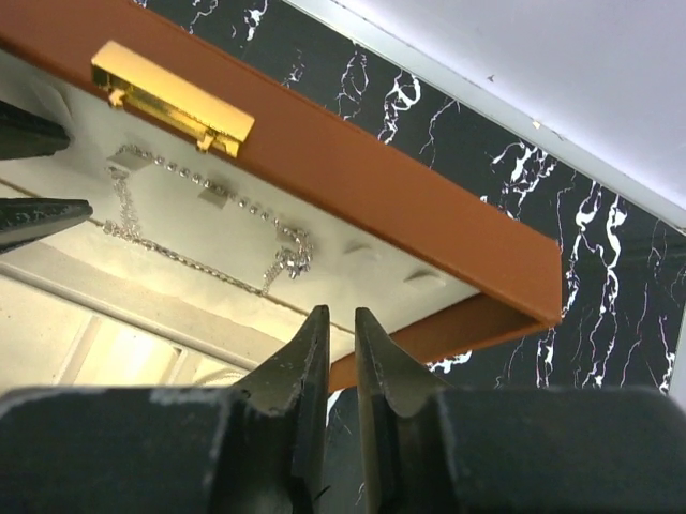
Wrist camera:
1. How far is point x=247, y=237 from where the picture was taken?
15.9 cm
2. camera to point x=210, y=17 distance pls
31.2 cm
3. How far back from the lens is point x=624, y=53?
31.0 cm
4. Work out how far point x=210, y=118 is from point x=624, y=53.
34.6 cm
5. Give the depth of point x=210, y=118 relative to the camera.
9.1 cm
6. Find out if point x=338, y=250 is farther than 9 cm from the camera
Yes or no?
yes
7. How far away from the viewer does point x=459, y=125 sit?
37.4 cm
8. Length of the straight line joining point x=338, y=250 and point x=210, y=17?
26.2 cm
